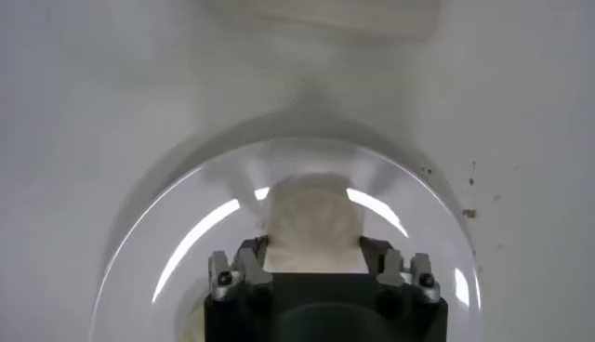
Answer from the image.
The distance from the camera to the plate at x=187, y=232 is 0.237 metres.
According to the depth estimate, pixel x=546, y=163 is 0.292 metres from the camera.
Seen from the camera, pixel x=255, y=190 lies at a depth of 0.241 metres.
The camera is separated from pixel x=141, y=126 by 0.238 metres.
